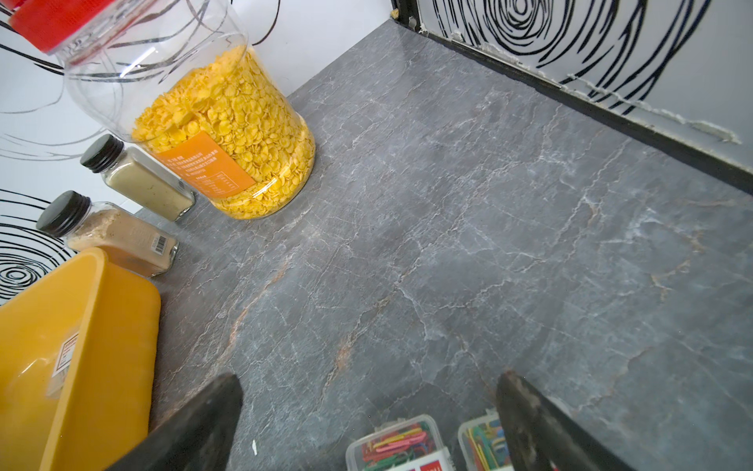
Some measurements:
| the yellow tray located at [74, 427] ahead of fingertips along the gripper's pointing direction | 4 cm. |
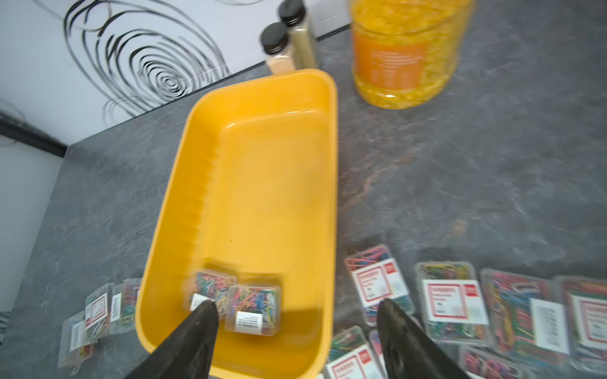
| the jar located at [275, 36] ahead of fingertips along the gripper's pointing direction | 29 cm. |
